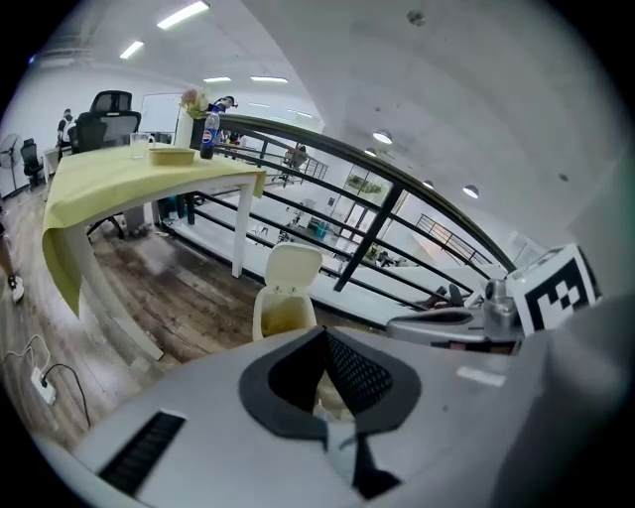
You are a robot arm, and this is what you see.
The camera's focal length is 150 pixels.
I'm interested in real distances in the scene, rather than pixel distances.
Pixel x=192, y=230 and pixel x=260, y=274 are 29.8 inches apart.
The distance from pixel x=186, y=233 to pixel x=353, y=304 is 58.9 inches.
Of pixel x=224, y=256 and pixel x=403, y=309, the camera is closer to pixel x=224, y=256.
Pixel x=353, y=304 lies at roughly 43.6 inches from the camera.
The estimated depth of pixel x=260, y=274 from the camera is 40.4 inches.
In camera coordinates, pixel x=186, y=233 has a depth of 39.5 inches.
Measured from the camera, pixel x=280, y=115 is 152.3 inches away.
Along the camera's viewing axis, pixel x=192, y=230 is 41.7 inches out.
